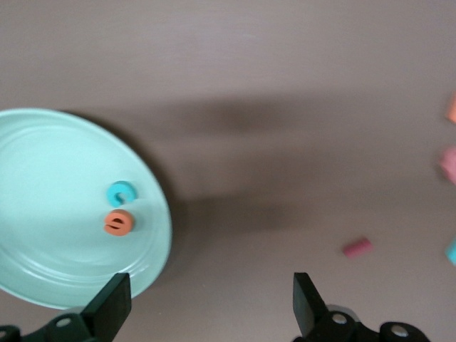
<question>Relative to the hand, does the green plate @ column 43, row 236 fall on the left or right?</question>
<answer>Left.</answer>
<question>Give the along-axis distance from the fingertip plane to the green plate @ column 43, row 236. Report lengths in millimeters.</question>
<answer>Approx. 97 mm.</answer>
